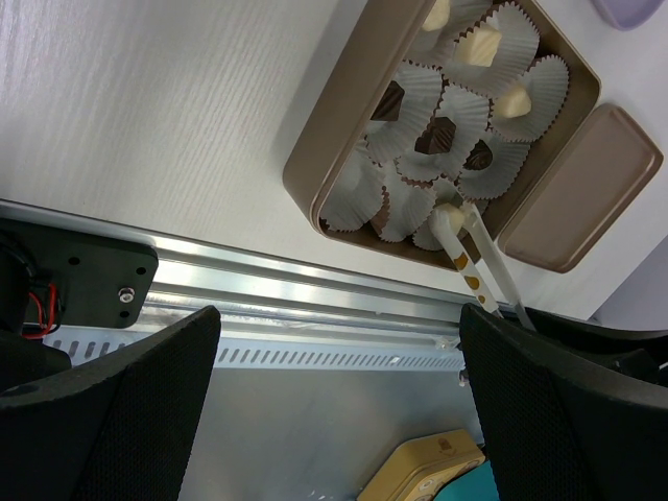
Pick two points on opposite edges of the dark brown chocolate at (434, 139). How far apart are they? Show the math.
True size ≈ 2.8 cm
Endpoints: (430, 153), (441, 117)
Size in the image = √((441 - 430)² + (153 - 117)²) = 38 px
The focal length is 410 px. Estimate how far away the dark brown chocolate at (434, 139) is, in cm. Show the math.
Distance = focal length · true size / size in the image = 410 · 2.8 / 38 = 30.2 cm
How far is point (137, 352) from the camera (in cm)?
9.5
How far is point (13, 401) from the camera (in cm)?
6.2
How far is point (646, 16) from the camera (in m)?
0.343
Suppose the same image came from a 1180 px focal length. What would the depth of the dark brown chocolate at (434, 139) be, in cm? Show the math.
Distance = focal length · true size / size in the image = 1180 · 2.8 / 38 = 86.9 cm
